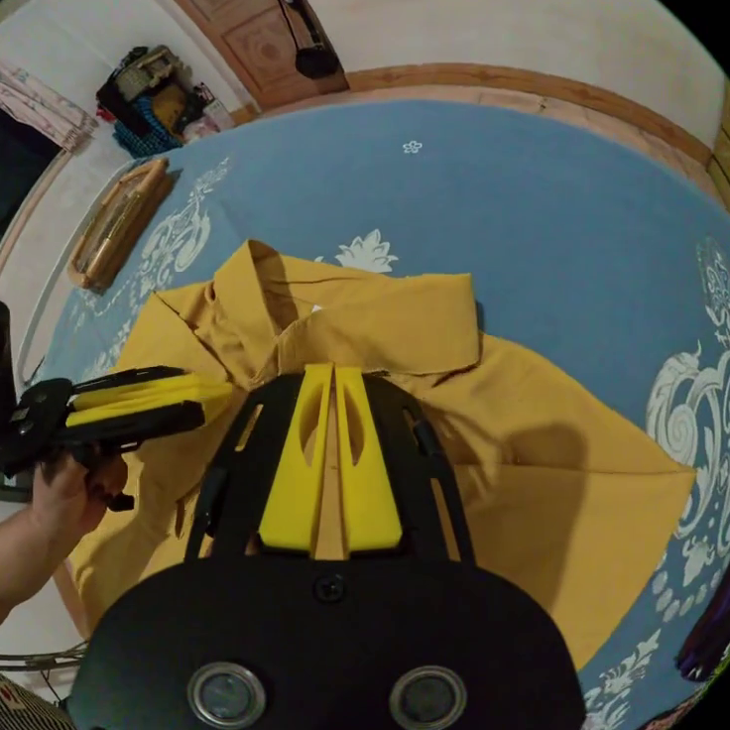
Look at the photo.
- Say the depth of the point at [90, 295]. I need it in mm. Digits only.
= 625
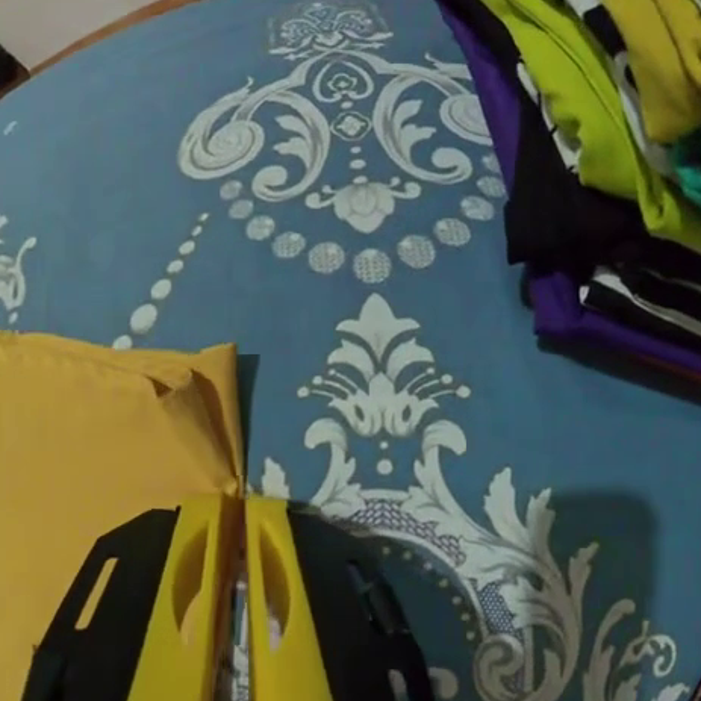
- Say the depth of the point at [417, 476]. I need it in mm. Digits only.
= 228
